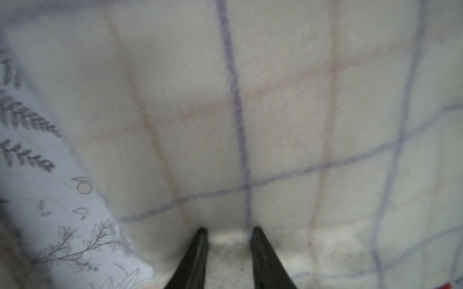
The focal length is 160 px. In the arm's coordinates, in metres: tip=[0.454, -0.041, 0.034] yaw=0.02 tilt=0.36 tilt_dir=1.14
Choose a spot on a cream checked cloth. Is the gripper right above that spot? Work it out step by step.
Cream checked cloth: pixel (277, 114)
Where the gripper would land: (230, 237)
Error right in the image ≈ 0.015 m
Error up in the image ≈ 0.066 m
Image right, in the arm's axes = (cos(yaw), sin(yaw)) = (cos(0.02), sin(0.02)) = (1.000, 0.020)
Image up, in the arm's axes = (-sin(yaw), cos(yaw)) = (-0.020, 1.000)
Move = error right × image right + error up × image up = 0.015 × (1.000, 0.020) + 0.066 × (-0.020, 1.000) = (0.014, 0.066) m
Goal = tip + move = (0.454, -0.041) + (0.014, 0.066) = (0.468, 0.025) m
Distance to move = √(0.014² + 0.066²) = 0.067 m
Lined up (within 0.02 m)? 0.067 ≥ 0.02, so no
